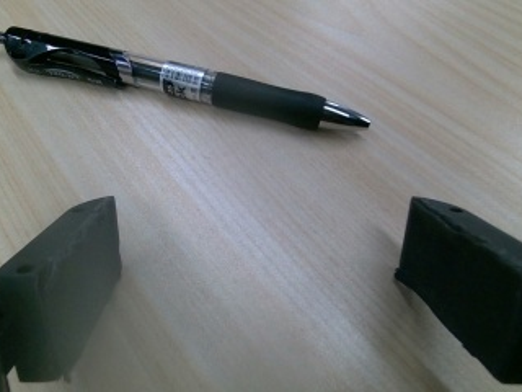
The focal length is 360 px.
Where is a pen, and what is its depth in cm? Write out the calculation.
Pixel: (48, 54)
Opposite edges: (175, 97), (182, 64)
Apparent span = √((182 - 175)² + (97 - 64)²) = 34 px
Actual span ≈ 1.2 cm
Distance = focal length · actual span / apparent span = 360 · 1.2 / 34 = 12.7 cm
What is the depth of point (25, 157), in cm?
12.3
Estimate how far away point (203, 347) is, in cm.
9.4
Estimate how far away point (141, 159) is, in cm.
12.3
